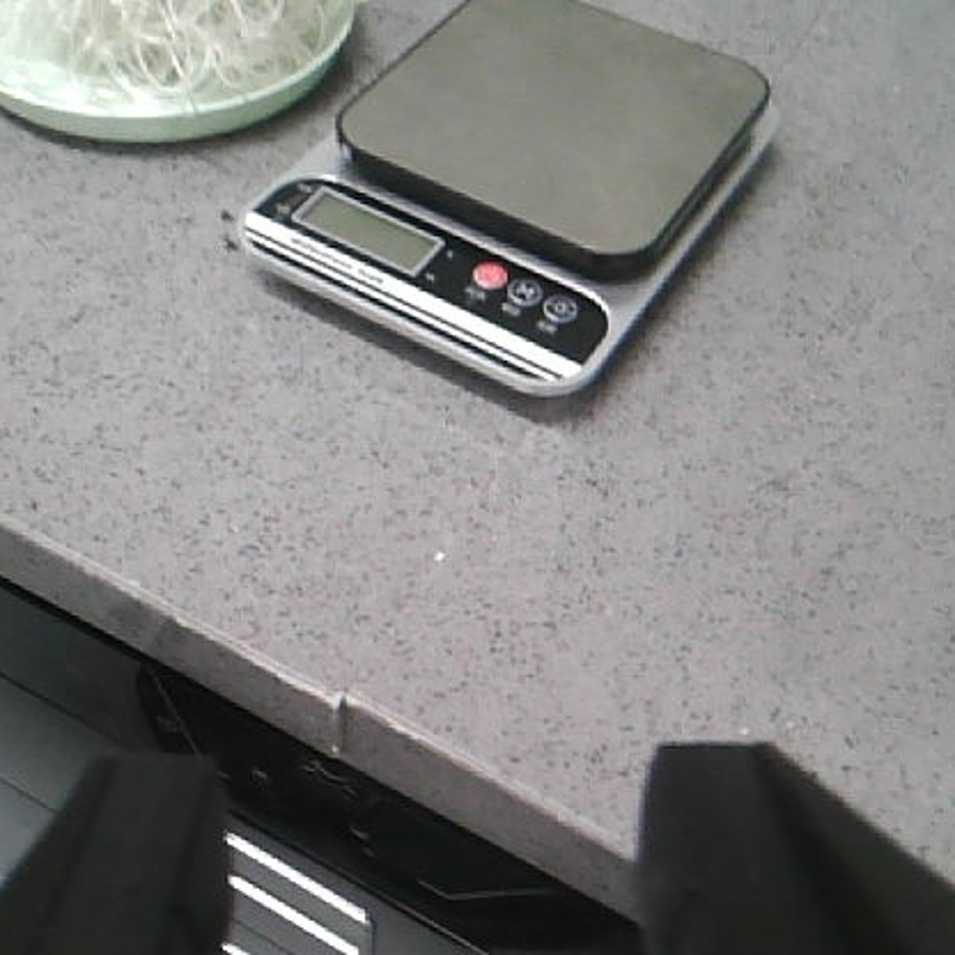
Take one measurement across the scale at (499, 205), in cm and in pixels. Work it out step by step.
True span: about 14.2 cm
Edges: (383, 73), (665, 283)
Apparent span = sqrt((665 - 383)^2 + (283 - 73)^2) = 352 px
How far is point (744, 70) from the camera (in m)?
0.464
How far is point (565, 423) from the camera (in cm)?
39.8
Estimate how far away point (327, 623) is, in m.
0.346
